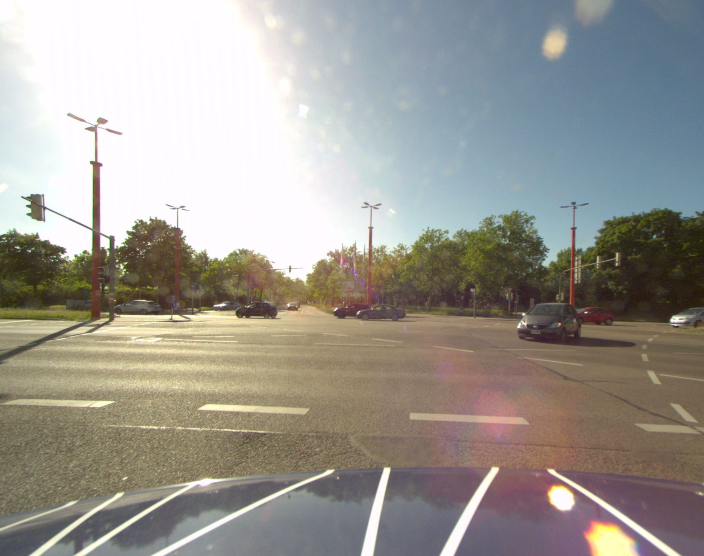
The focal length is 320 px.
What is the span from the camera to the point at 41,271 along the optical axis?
58.7 meters

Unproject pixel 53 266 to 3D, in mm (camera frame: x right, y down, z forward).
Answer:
(-45152, -1393, 55028)

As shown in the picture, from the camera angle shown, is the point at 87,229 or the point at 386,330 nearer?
the point at 386,330

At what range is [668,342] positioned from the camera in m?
13.1

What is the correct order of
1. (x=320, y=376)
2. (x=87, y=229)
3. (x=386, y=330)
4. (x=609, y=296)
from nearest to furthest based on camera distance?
(x=320, y=376) → (x=386, y=330) → (x=87, y=229) → (x=609, y=296)

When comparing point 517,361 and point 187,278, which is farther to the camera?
point 187,278

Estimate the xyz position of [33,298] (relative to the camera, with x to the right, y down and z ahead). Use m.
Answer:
(-47.61, 3.55, 54.21)

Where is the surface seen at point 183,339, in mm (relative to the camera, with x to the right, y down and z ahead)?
(-6605, 2519, 13406)

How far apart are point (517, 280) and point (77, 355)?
55369mm

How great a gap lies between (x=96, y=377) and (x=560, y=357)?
1246 cm

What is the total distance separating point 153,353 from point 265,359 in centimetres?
374

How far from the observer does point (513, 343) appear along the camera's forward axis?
41.7 feet

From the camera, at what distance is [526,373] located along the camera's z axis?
7377 mm

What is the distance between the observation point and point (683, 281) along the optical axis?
3441 centimetres

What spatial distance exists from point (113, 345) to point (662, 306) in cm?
5346

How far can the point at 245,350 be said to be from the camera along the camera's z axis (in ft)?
35.9

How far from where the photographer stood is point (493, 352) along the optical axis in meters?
10.7

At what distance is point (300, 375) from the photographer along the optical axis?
24.0 ft

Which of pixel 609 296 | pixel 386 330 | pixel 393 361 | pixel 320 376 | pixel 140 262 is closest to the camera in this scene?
pixel 320 376

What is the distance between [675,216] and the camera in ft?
124

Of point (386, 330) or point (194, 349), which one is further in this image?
point (386, 330)

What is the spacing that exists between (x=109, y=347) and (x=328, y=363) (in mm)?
8022

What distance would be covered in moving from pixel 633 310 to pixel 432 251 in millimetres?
28558
